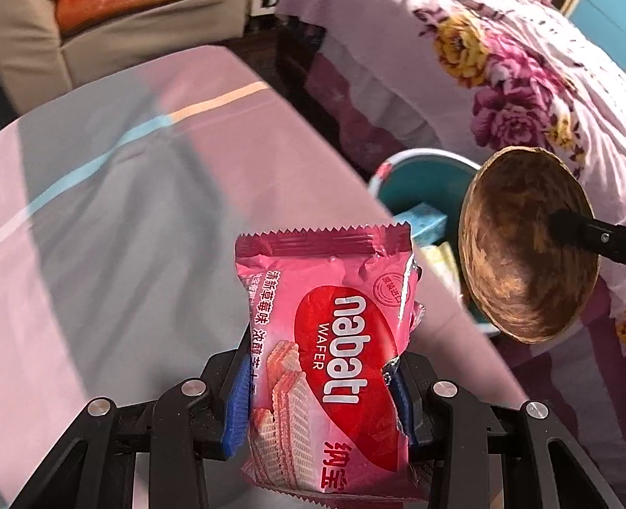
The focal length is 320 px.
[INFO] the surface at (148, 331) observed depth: 17.8 cm
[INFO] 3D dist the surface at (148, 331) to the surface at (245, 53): 133.8 cm
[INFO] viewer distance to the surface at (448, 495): 4.4 cm
